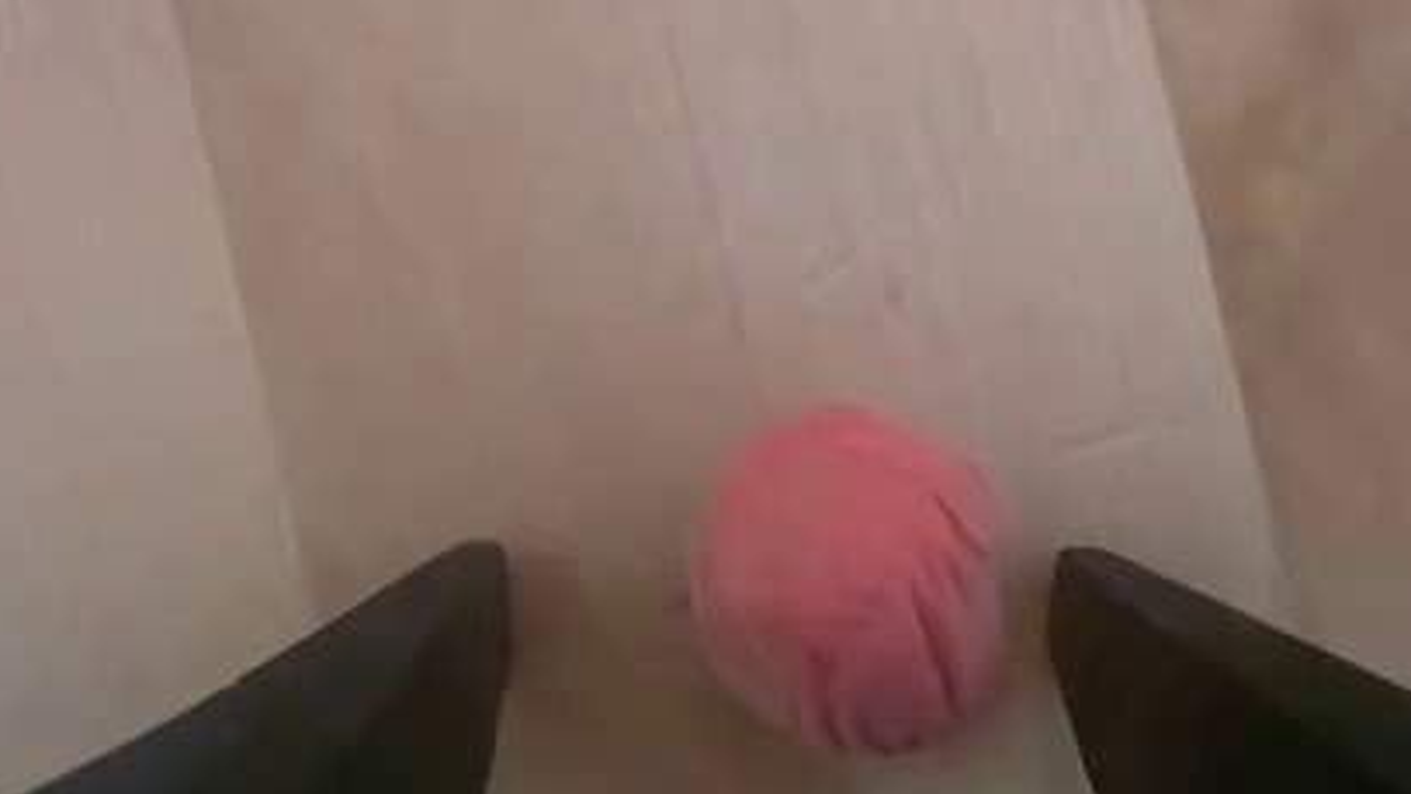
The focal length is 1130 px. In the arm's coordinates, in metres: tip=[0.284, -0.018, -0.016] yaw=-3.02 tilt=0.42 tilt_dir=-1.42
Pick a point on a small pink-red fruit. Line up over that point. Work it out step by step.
Small pink-red fruit: pixel (844, 580)
Going straight down, the gripper lands at: (793, 613)
Error right in the picture ≈ 0.004 m
Error up in the picture ≈ 0.005 m
Picture right, in the arm's axes = (cos(yaw), sin(yaw)) = (cos(-3.02), sin(-3.02)) = (-0.993, -0.121)
Picture up, in the arm's axes = (-sin(yaw), cos(yaw)) = (0.121, -0.993)
Move = error right × picture right + error up × picture up = 0.004 × (-0.993, -0.121) + 0.005 × (0.121, -0.993) = (-0.003, -0.005) m
Target = tip + move = (0.284, -0.018) + (-0.003, -0.005) = (0.281, -0.023) m
Length of the move = √((-0.003)² + (-0.005)²) = 0.006 m
Lined up already (within 0.02 m)? 0.006 < 0.02, so yes
